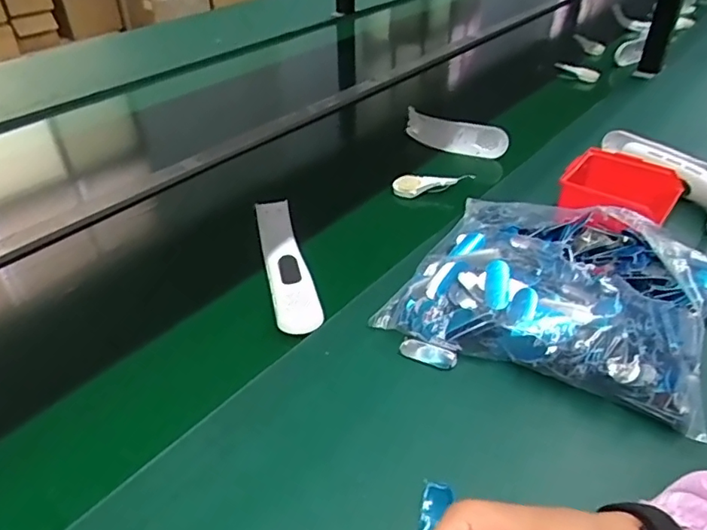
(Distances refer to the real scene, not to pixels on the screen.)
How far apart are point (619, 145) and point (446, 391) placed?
1.777 ft

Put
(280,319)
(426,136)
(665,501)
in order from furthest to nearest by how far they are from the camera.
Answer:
(426,136), (280,319), (665,501)

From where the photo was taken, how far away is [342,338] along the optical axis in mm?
581

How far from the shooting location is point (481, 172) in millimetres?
943

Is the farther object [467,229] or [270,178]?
[270,178]

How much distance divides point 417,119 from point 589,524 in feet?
2.553

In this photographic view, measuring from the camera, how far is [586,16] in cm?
203.3

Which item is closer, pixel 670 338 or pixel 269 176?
pixel 670 338

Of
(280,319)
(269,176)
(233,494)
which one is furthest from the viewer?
(269,176)

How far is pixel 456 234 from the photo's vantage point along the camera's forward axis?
2.230ft

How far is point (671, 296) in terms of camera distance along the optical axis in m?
0.594

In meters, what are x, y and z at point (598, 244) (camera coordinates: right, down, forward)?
(0.303, -0.026, 0.680)

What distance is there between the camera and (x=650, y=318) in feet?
1.711

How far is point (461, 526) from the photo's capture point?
0.957ft

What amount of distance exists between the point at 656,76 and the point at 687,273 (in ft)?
2.696

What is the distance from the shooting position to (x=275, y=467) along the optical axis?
479 millimetres

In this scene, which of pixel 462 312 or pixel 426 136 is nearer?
pixel 462 312

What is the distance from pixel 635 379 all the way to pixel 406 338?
0.214m

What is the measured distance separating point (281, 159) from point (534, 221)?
1.212m

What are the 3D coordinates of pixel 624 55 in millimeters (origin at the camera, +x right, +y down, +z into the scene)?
(614, -475, 1249)

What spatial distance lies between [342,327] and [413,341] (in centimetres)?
7.7

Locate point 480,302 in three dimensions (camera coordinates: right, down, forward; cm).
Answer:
(12.9, 3.8, 55.9)

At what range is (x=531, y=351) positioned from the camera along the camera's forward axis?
0.526 m
